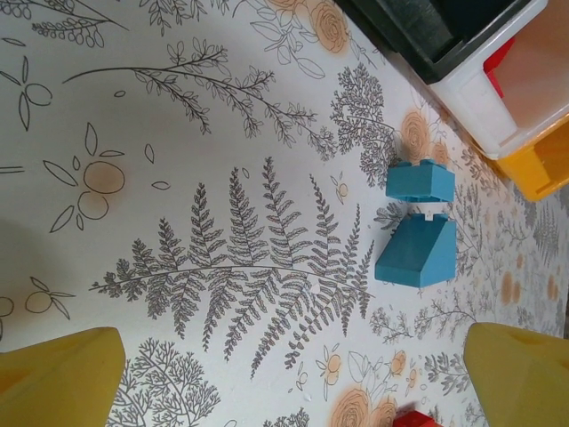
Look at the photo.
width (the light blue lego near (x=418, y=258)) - 4.7 centimeters
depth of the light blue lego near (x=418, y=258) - 20.9 centimeters
